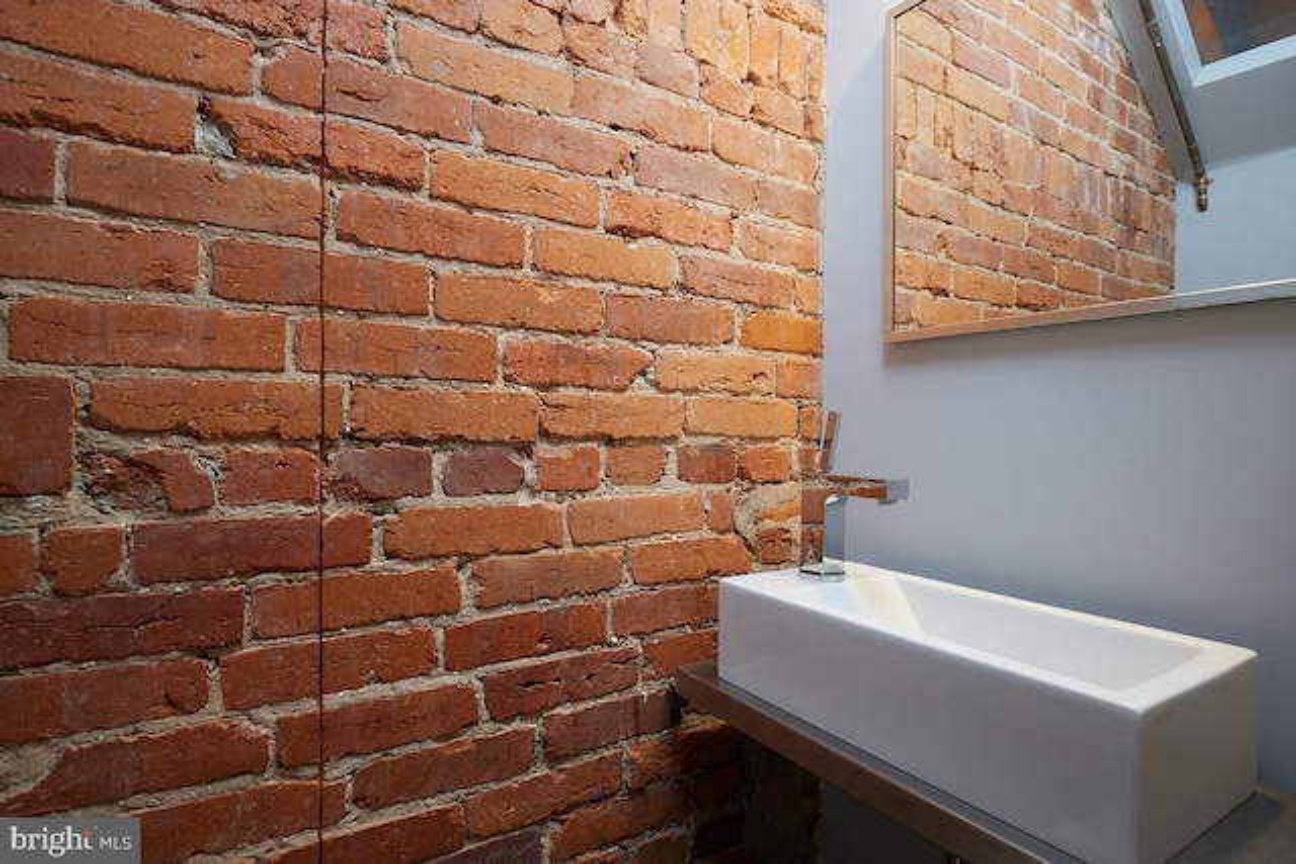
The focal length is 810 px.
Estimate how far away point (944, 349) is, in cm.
75.1
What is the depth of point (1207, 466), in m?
0.578
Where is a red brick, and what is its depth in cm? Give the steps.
Position in the image: (142, 334)
Edge pixels: (11, 328), (282, 342)
Apparent size = √((282 − 11)² + (342 − 328)²) = 271 px
Physical size ≈ 18.5 cm
Distance from the camera = focal length × physical size / apparent size = 810 × 18.5 / 271 = 55.3 cm
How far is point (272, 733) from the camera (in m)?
0.587
